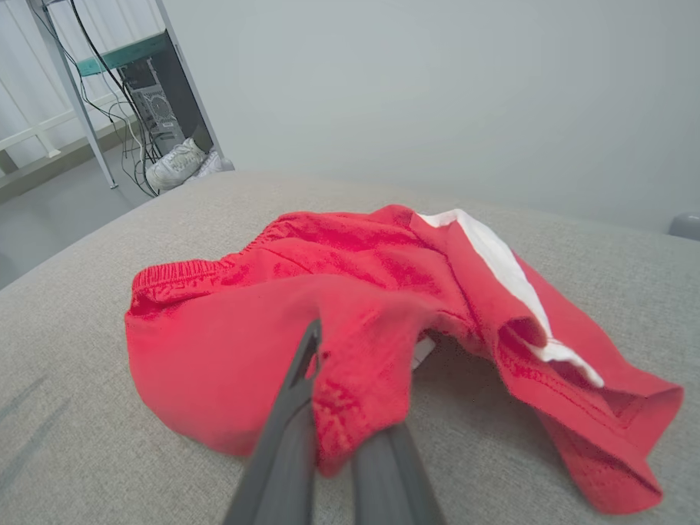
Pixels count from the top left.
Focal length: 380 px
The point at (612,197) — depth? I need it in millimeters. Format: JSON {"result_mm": 527}
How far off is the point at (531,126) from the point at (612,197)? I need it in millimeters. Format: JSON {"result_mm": 144}
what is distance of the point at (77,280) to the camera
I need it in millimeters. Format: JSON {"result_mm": 409}
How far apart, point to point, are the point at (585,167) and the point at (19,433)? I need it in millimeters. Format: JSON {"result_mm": 668}
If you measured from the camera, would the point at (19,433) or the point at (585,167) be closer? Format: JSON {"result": "point at (19,433)"}
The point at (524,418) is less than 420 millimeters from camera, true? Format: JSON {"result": true}
